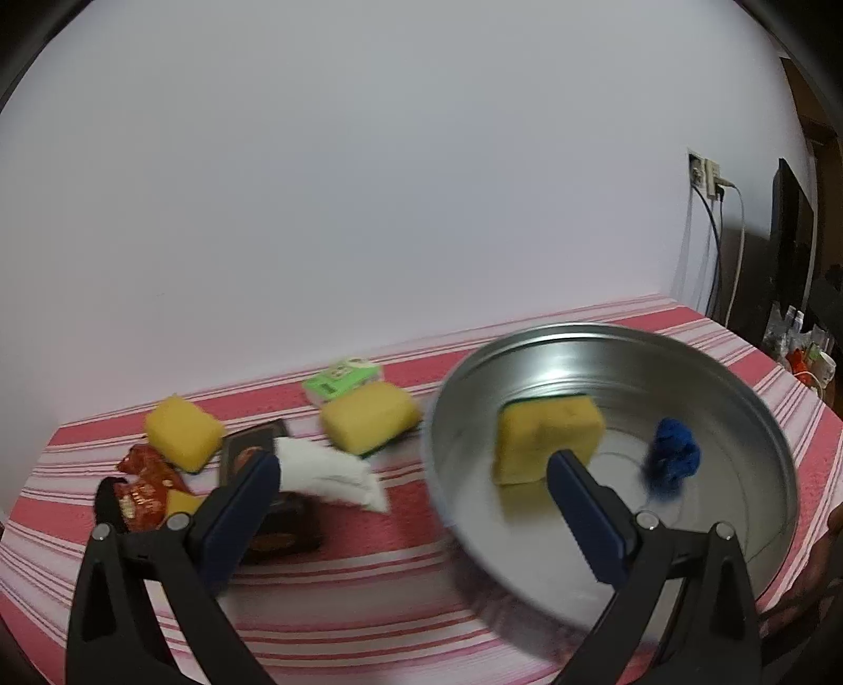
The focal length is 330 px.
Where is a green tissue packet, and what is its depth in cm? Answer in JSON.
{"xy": [343, 380], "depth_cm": 29.3}
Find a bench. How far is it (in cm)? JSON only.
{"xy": [368, 589], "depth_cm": 14.6}
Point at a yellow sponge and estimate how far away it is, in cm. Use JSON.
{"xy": [548, 437], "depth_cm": 17.6}
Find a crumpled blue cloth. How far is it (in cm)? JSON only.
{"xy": [672, 456], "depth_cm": 16.9}
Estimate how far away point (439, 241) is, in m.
0.324
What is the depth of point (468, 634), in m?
0.120
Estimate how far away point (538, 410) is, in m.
0.181
